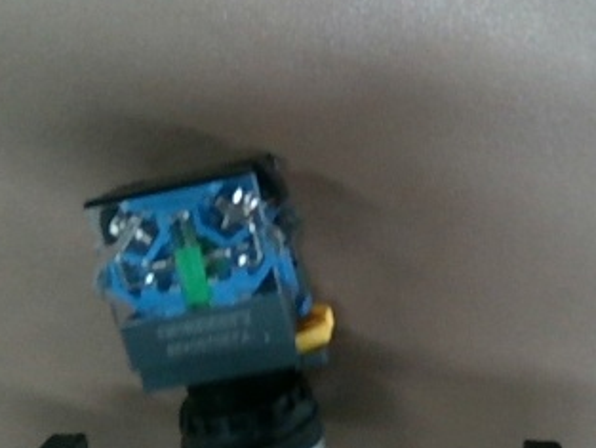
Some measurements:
Query: How far into the scene is the point at (558, 328), counting from the camera? Report lengths in cm. Answer in JSON.
Result: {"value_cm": 16.5}
Query: Would you say the green-capped button at (214, 304) is behind the point at (84, 182), depth-wise, from the camera's view? Answer in JSON.
Result: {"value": false}
Query: How far into the scene is the point at (244, 185), counting from the camera? Report lengths in cm. Answer in JSON.
Result: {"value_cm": 13.8}
